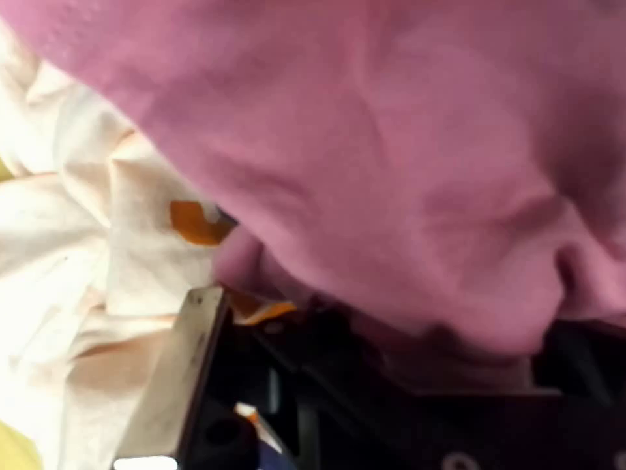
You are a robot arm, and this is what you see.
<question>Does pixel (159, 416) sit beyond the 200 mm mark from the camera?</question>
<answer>No.</answer>
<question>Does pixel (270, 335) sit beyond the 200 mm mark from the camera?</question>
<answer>No.</answer>
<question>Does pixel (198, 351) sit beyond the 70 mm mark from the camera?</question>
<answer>Yes.</answer>
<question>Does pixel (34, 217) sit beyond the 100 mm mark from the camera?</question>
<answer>Yes.</answer>
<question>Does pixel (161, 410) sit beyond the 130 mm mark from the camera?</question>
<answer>No.</answer>
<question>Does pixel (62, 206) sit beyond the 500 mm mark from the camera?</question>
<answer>No.</answer>
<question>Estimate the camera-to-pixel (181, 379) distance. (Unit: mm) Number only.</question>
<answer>97</answer>
